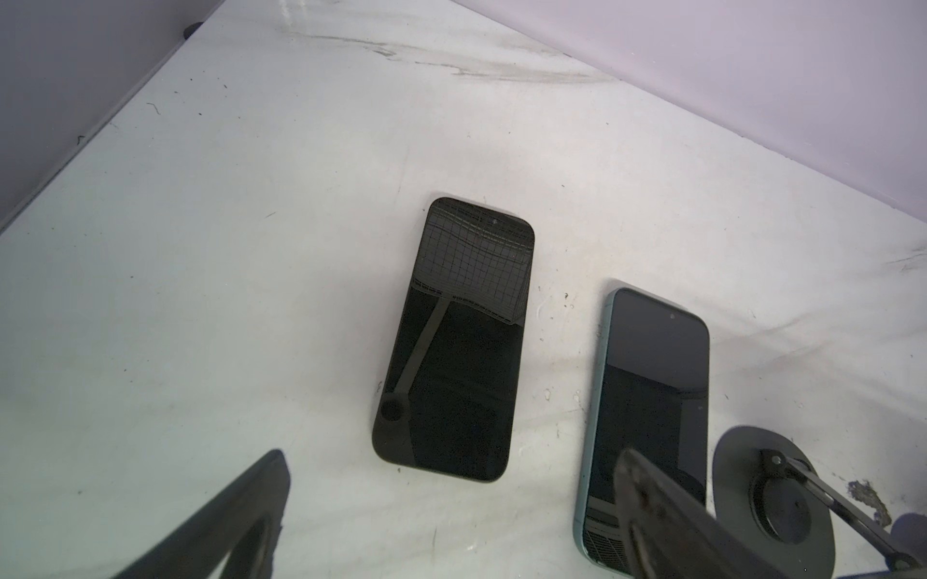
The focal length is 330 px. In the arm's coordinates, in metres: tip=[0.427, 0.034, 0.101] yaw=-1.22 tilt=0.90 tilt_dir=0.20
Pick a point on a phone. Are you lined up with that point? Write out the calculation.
Phone: pixel (445, 411)
Going straight down, the gripper lands at: (422, 460)
Offset right in the image ≈ 0.012 m
Offset up in the image ≈ 0.021 m
Image right, in the arm's axes = (cos(yaw), sin(yaw)) = (cos(-1.22), sin(-1.22)) = (0.344, -0.939)
Image up, in the arm's axes = (-sin(yaw), cos(yaw)) = (0.939, 0.344)
Move = offset right · image right + offset up · image up = 0.012 · (0.344, -0.939) + 0.021 · (0.939, 0.344) = (0.024, -0.004) m
New position = tip + move = (0.427, 0.034) + (0.024, -0.004) = (0.451, 0.030) m
Distance to move = √(0.024² + (-0.004)²) = 0.024 m
Lined up (within 0.02 m)? 0.024 ≥ 0.02, so no
